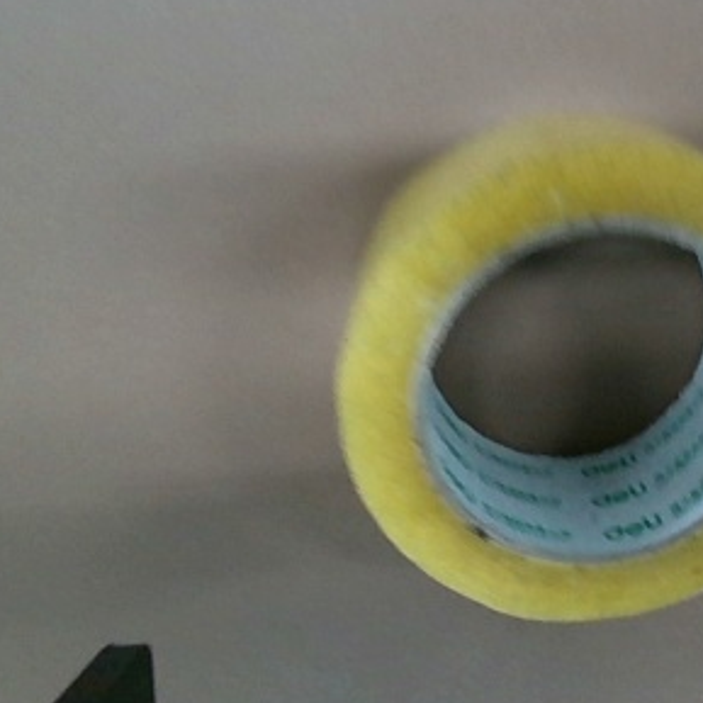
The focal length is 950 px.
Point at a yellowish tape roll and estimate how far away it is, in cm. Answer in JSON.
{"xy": [626, 529], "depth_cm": 22.8}
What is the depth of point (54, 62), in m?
0.213
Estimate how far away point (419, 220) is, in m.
0.192
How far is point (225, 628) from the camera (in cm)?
26.5
